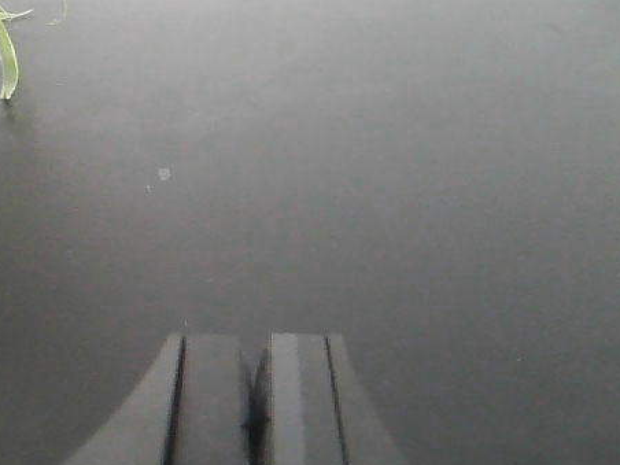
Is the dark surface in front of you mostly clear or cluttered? The dark surface is mostly clear.
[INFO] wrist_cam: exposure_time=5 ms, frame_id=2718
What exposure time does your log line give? The exposure time is 5 ms.
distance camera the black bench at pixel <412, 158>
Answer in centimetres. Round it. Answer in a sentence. Seen from the camera, the black bench at pixel <412, 158> lies at a depth of 43cm.
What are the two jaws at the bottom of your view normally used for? Gripping and picking up objects
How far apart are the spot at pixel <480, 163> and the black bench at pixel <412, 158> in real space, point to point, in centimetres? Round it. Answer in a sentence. The segment joining the spot at pixel <480, 163> and the black bench at pixel <412, 158> has a length of 4cm.
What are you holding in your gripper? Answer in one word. Nothing
